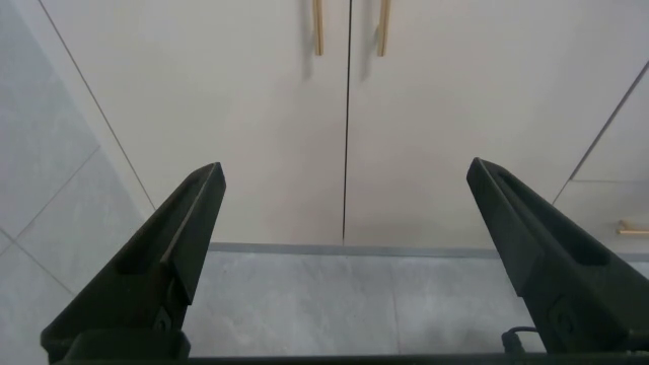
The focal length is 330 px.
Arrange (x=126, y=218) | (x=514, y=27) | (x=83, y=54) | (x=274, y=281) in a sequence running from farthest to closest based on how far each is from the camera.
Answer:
(x=274, y=281)
(x=126, y=218)
(x=83, y=54)
(x=514, y=27)

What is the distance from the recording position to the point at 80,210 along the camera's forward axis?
1.740 ft

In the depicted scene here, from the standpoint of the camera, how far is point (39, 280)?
0.46 metres

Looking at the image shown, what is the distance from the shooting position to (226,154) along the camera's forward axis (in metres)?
0.56

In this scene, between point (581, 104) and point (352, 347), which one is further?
point (352, 347)

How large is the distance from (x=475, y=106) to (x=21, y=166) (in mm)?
632

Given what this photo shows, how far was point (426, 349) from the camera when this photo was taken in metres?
0.69

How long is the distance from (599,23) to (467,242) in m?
0.44

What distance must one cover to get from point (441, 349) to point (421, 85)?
543 mm

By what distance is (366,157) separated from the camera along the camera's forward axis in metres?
0.56

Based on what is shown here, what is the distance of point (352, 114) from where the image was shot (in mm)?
500

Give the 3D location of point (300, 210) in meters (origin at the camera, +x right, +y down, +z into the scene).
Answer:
(-0.041, 0.045, 0.656)

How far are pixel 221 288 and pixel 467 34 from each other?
706mm

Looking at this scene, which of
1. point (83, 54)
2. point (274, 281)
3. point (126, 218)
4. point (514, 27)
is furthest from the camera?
point (274, 281)

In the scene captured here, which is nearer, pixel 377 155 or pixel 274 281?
pixel 377 155

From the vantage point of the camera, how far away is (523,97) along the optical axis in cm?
46.5

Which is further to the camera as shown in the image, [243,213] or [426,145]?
[243,213]

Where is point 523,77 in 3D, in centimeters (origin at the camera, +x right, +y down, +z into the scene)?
(27.6, -15.0, 44.4)

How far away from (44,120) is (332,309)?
62.5cm

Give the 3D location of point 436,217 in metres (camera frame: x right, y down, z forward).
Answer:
(0.228, 0.059, 0.651)

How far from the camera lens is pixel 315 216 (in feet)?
2.19

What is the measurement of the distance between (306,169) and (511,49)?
348 mm

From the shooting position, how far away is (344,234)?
2.317 feet
